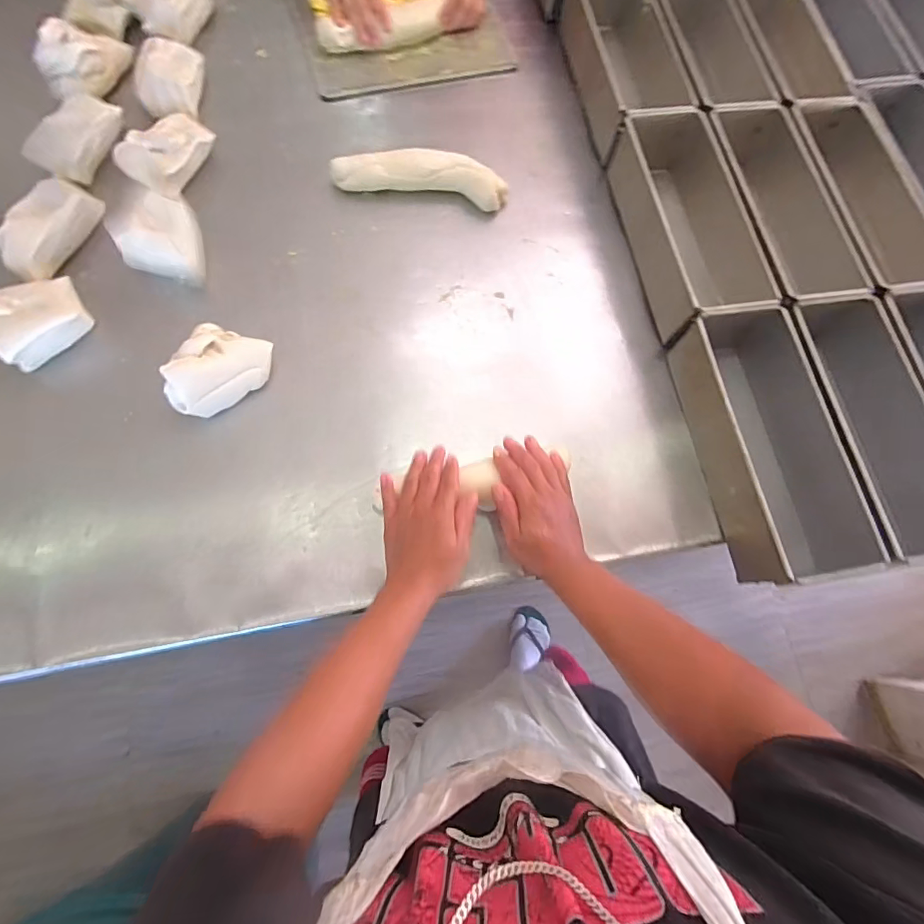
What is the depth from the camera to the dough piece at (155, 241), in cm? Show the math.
Opposite edges: (104, 221), (204, 252)
Actual size parallel to the image plane ≈ 13.5 cm
Apparent size = sqrt((204 - 104)^2 + (252 - 221)^2) = 105 px
Focal length ≈ 470 px
Depth = focal length * actual size / apparent size = 470 * 13.5 / 105 = 60.4 cm
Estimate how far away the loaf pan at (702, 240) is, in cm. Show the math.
Opposite edges: (646, 115), (718, 308)
Actual size parallel to the image plane ≈ 29.1 cm
Apparent size = sqrt((718 - 646)^2 + (308 - 115)^2) = 206 px
Depth = focal length * actual size / apparent size = 470 * 29.1 / 206 = 66.4 cm
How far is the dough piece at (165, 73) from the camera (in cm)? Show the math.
Opposite edges: (157, 36), (157, 118)
Actual size parallel to the image plane ≈ 11.8 cm
Apparent size = 118 - 36 = 82 px
Depth = focal length * actual size / apparent size = 470 * 11.8 / 82 = 67.6 cm
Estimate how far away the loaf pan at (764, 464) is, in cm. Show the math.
Opposite edges: (720, 315), (816, 575)
Actual size parallel to the image plane ≈ 33.7 cm
Apparent size = sqrt((816 - 720)^2 + (575 - 315)^2) = 277 px
Depth = focal length * actual size / apparent size = 470 * 33.7 / 277 = 57.2 cm
